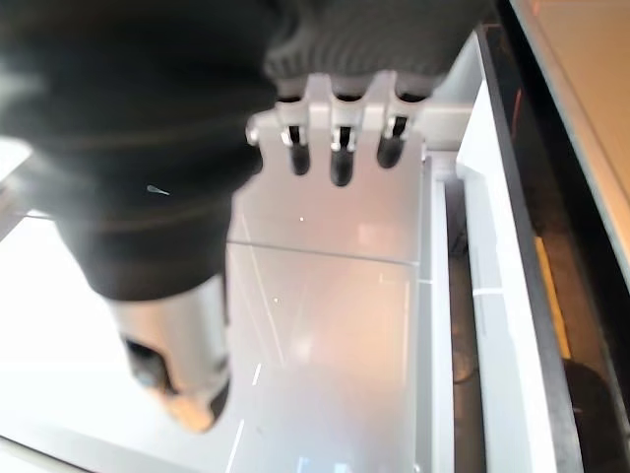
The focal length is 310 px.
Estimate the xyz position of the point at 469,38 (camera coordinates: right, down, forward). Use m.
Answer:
(0.041, -0.052, 0.077)

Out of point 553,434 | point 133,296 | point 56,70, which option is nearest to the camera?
point 56,70

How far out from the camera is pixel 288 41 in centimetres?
6.4

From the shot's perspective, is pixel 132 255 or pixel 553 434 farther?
pixel 553 434

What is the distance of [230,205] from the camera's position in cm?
7.0

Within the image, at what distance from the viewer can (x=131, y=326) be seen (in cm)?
7.1

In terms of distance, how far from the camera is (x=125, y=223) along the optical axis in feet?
0.195

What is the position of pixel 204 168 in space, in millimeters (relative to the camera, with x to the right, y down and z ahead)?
(-19, -16, 61)

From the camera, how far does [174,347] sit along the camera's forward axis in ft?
0.244

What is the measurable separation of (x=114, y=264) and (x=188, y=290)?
15 millimetres

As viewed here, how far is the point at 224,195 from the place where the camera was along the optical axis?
0.066 metres

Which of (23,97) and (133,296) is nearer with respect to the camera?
(23,97)

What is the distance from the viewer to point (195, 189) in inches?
2.42

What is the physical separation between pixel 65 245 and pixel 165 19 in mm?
46

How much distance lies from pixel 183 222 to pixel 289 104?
0.364 feet

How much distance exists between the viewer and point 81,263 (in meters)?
0.064

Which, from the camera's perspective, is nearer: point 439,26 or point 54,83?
point 54,83

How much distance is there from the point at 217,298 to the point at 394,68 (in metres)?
0.073

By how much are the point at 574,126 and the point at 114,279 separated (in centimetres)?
34.7

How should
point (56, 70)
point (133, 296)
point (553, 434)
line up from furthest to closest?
point (553, 434) > point (133, 296) > point (56, 70)

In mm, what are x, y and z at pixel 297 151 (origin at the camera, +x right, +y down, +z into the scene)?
(-2, -57, 178)

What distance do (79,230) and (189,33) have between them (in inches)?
1.59

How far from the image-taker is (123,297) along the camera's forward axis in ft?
0.220
